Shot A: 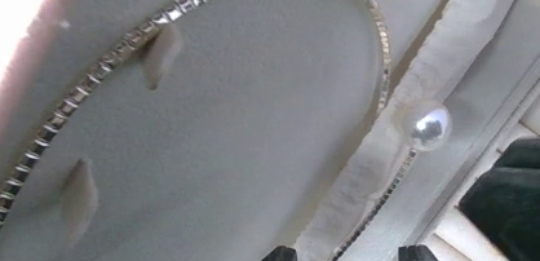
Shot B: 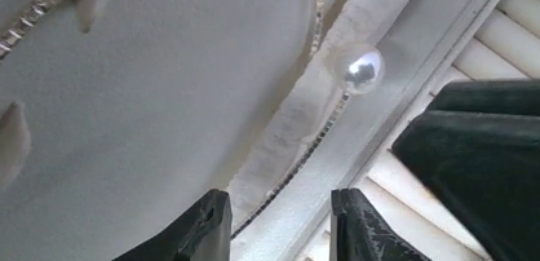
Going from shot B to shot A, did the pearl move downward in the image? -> Yes.
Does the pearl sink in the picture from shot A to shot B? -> No.
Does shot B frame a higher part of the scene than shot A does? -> No.
